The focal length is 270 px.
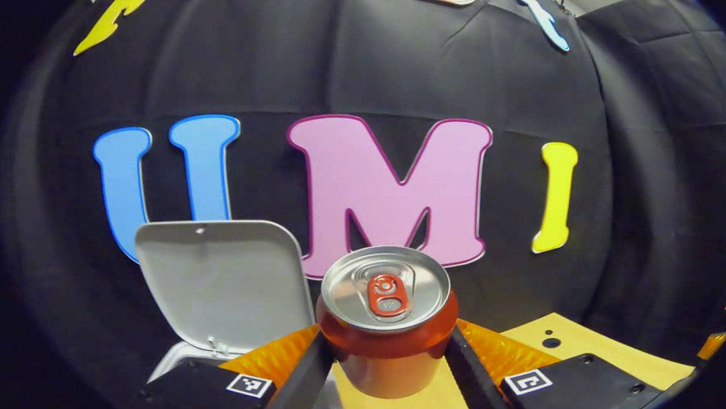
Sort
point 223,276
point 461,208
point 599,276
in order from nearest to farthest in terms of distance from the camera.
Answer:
point 223,276 → point 461,208 → point 599,276

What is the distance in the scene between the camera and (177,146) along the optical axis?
35.4 centimetres

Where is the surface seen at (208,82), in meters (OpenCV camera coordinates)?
(-0.276, -0.235, 0.348)

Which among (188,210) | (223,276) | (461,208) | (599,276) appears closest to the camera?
(223,276)

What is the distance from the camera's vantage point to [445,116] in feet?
1.406

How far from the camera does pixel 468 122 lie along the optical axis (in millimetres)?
428

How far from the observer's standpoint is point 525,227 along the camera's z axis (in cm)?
48.9

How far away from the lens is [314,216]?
0.427 m

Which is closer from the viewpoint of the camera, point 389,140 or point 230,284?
point 230,284

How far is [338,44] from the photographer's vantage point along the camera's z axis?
1.257 feet

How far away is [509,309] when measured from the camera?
0.547 metres

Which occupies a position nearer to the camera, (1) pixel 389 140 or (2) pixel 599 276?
(1) pixel 389 140

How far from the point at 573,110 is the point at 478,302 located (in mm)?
593

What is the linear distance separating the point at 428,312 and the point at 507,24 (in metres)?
0.680

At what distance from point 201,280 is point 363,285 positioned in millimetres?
217

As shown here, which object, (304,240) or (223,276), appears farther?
(304,240)

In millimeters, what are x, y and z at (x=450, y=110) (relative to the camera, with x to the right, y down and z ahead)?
(157, -194, 428)

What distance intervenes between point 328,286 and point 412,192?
359 mm

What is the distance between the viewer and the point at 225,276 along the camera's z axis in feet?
0.761

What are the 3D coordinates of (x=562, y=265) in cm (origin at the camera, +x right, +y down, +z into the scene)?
(53.0, 19.3, 53.3)

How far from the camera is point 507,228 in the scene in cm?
48.5

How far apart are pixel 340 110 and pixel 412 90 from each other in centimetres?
13.5

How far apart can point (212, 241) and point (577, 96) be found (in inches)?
32.23
